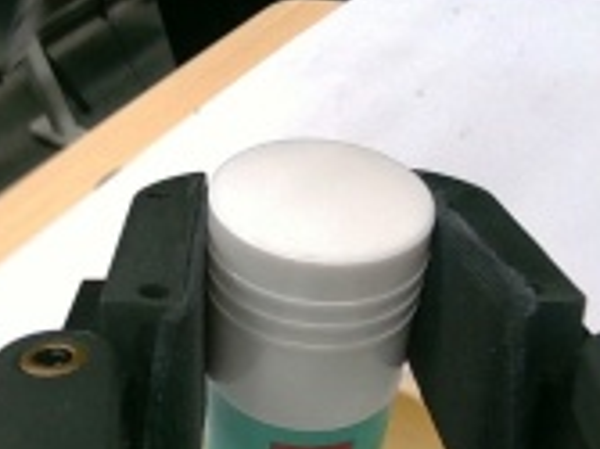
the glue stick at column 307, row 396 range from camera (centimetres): 9.7
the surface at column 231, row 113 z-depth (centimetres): 47.0
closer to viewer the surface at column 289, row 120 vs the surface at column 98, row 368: surface at column 98, row 368
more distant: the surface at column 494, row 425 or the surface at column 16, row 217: surface at column 16, row 217
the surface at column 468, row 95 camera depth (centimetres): 42.9
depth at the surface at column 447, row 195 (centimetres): 10.3
